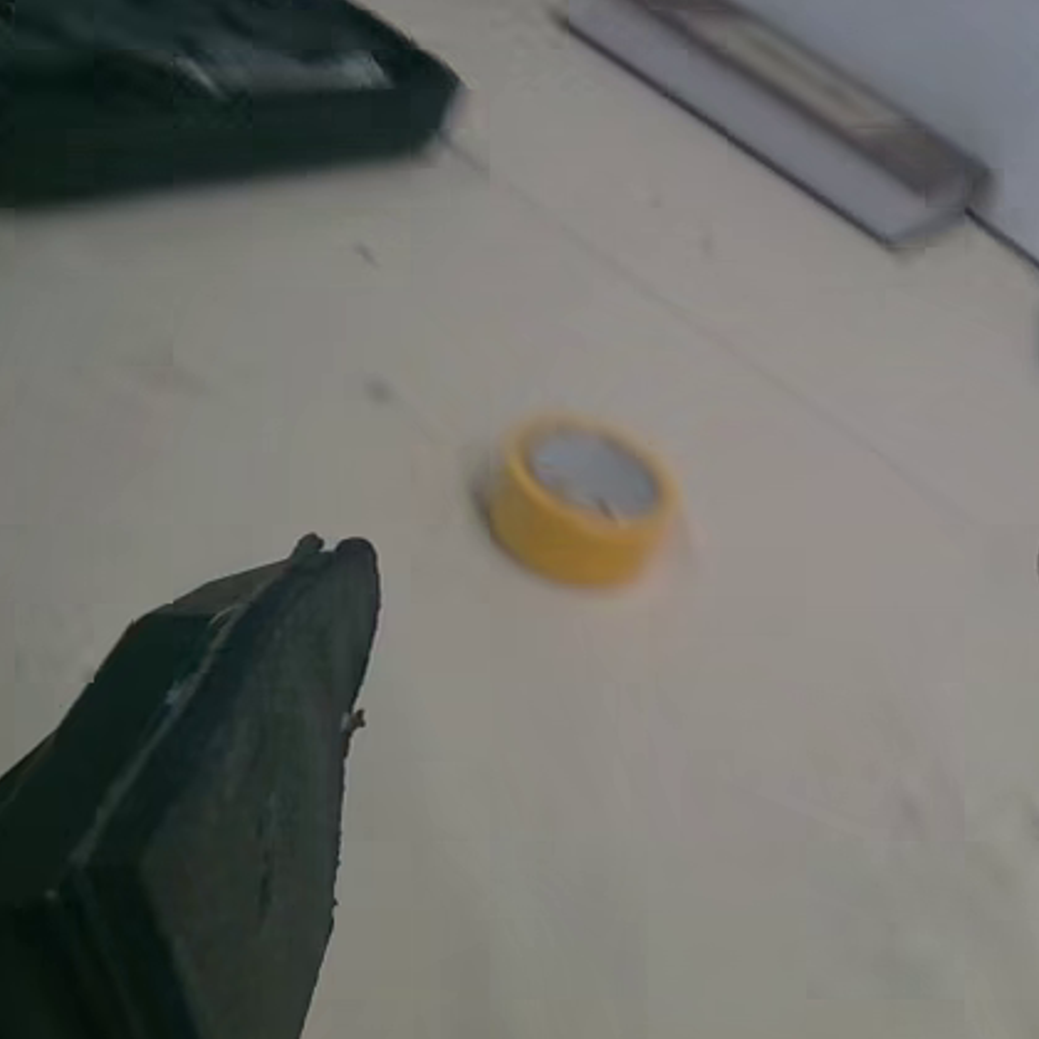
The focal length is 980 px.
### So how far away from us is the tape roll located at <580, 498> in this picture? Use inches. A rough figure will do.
9 inches

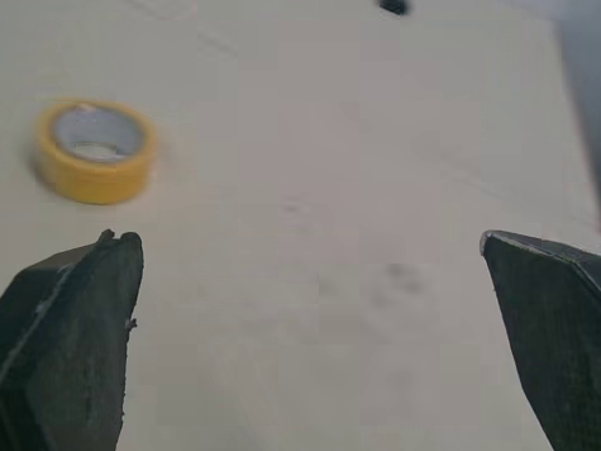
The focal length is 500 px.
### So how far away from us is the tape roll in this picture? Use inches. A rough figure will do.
9 inches

